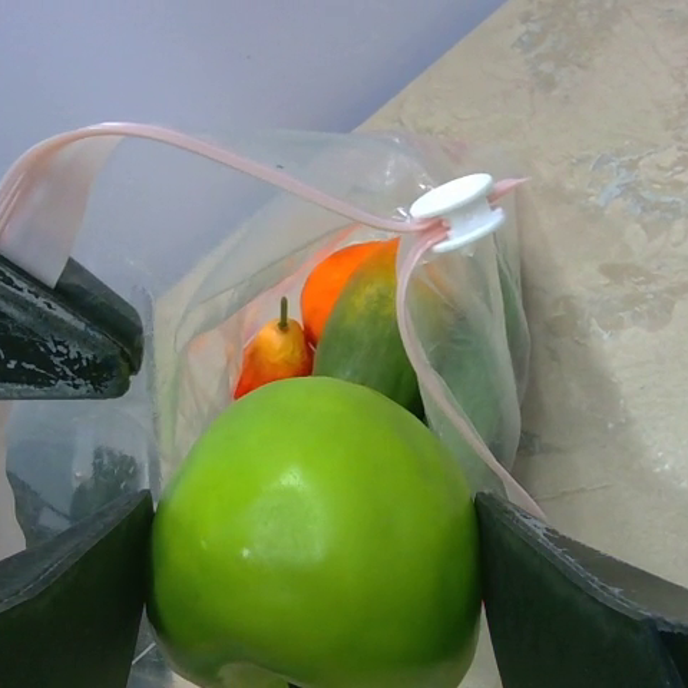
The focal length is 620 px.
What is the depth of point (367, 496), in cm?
11.0
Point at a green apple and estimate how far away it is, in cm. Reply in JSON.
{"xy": [316, 594], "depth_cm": 10.2}
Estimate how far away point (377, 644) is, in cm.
10.4
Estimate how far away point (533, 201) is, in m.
0.363
